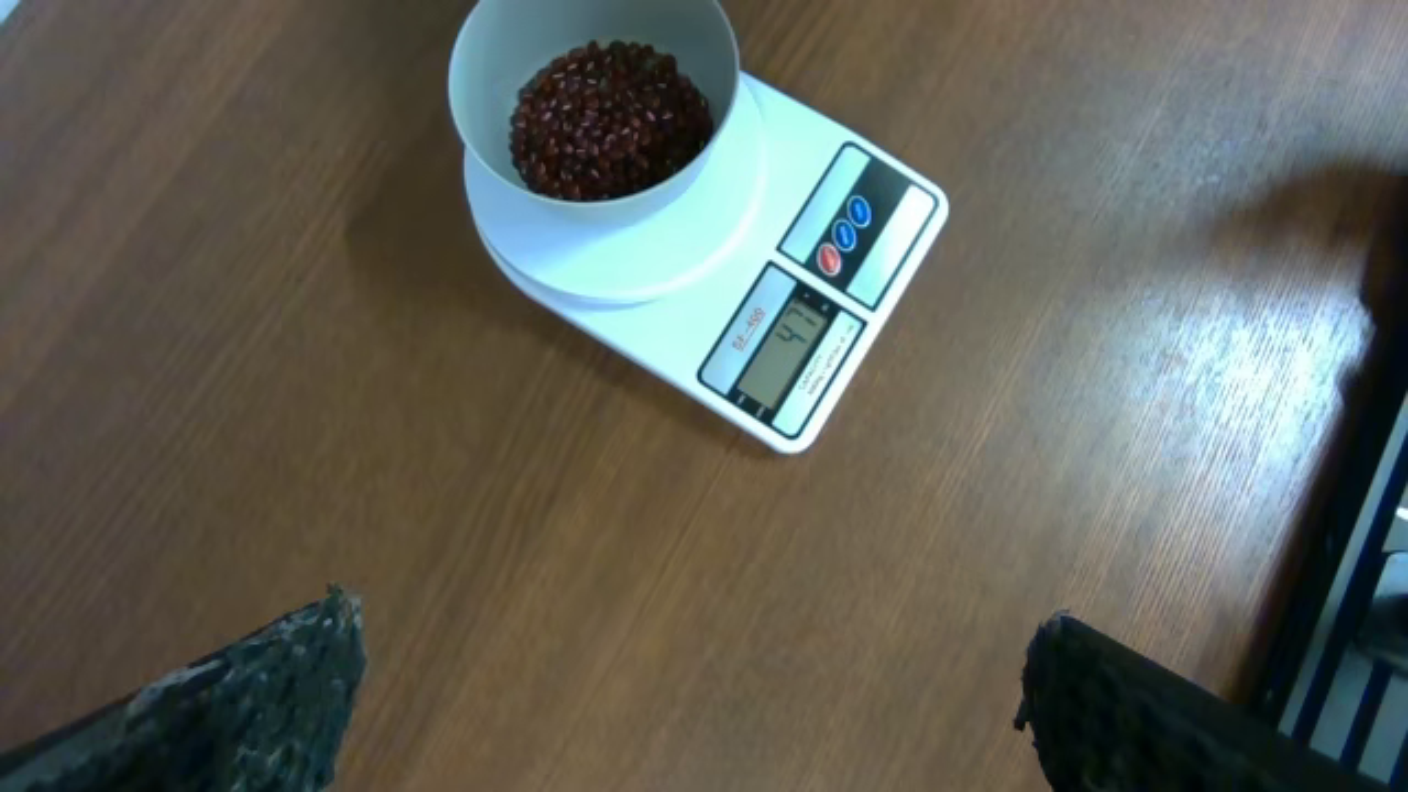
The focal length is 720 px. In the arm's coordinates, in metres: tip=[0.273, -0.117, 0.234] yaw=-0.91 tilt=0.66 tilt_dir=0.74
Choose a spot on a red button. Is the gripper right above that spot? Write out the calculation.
Red button: pixel (828, 256)
Spot straight below the gripper: (736, 575)
Offset right in the picture ≈ 0.045 m
Offset up in the picture ≈ 0.150 m
Picture right, in the arm's axes = (cos(yaw), sin(yaw)) = (cos(-0.91), sin(-0.91)) = (0.614, -0.790)
Picture up, in the arm's axes = (-sin(yaw), cos(yaw)) = (0.790, 0.614)
Move = offset right × picture right + offset up × picture up = 0.045 × (0.614, -0.790) + 0.150 × (0.790, 0.614) = (0.146, 0.057) m
Target = tip + move = (0.273, -0.117) + (0.146, 0.057) = (0.419, -0.060) m
Length of the move = √(0.146² + 0.057²) = 0.157 m
Lined up (within 0.02 m)? 0.157 ≥ 0.02, so no
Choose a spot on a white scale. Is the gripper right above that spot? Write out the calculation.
White scale: pixel (740, 289)
Spot straight below the gripper: (736, 575)
Offset right in the picture ≈ 0.003 m
Offset up in the picture ≈ 0.132 m
Picture right, in the arm's axes = (cos(yaw), sin(yaw)) = (cos(-0.91), sin(-0.91)) = (0.614, -0.790)
Picture up, in the arm's axes = (-sin(yaw), cos(yaw)) = (0.790, 0.614)
Move = offset right × picture right + offset up × picture up = 0.003 × (0.614, -0.790) + 0.132 × (0.790, 0.614) = (0.106, 0.079) m
Target = tip + move = (0.273, -0.117) + (0.106, 0.079) = (0.379, -0.038) m
Length of the move = √(0.106² + 0.079²) = 0.132 m
Lined up (within 0.02 m)? 0.132 ≥ 0.02, so no
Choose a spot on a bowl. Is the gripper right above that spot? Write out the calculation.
Bowl: pixel (520, 31)
Spot straight below the gripper: (736, 575)
Offset right in the picture ≈ -0.094 m
Offset up in the picture ≈ 0.239 m
Picture right, in the arm's axes = (cos(yaw), sin(yaw)) = (cos(-0.91), sin(-0.91)) = (0.614, -0.790)
Picture up, in the arm's axes = (-sin(yaw), cos(yaw)) = (0.790, 0.614)
Move = offset right × picture right + offset up × picture up = -0.094 × (0.614, -0.790) + 0.239 × (0.790, 0.614) = (0.131, 0.221) m
Target = tip + move = (0.273, -0.117) + (0.131, 0.221) = (0.404, 0.104) m
Length of the move = √(0.131² + 0.221²) = 0.257 m
Lined up (within 0.02 m)? 0.257 ≥ 0.02, so no
